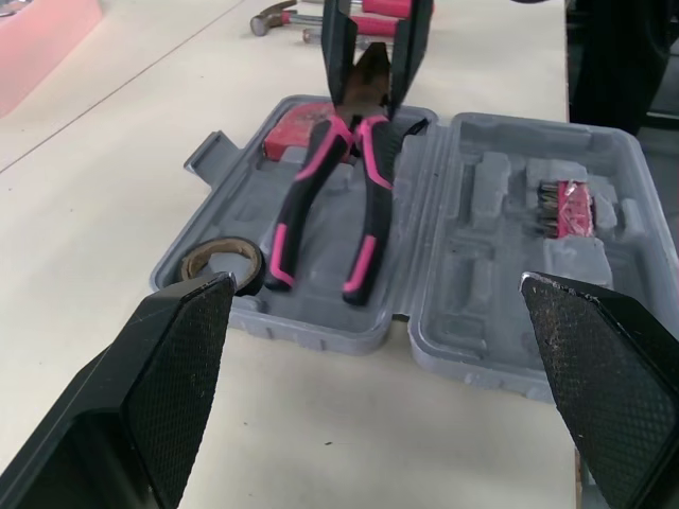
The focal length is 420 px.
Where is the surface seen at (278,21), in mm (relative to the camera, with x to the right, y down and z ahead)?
(-68, -258, 462)

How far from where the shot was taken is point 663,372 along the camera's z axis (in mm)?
59

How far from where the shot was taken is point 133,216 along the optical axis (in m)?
0.258

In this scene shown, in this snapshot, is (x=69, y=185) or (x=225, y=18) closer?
(x=69, y=185)

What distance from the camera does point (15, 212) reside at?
0.878 ft

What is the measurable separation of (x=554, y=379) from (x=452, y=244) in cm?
14.2

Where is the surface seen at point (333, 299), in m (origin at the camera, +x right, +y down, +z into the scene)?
(-0.003, 0.023, 0.205)

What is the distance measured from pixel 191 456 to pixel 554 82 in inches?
15.94

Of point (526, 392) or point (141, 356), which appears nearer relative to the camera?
point (141, 356)

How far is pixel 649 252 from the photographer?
213 millimetres

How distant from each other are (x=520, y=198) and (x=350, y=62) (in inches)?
5.08

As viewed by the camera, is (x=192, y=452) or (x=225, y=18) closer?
(x=192, y=452)

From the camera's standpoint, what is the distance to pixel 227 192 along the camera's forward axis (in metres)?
0.252

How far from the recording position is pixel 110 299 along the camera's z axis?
0.215 meters

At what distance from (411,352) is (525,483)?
6.6cm

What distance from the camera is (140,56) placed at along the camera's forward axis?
16.93 inches

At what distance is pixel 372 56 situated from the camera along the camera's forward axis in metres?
0.244
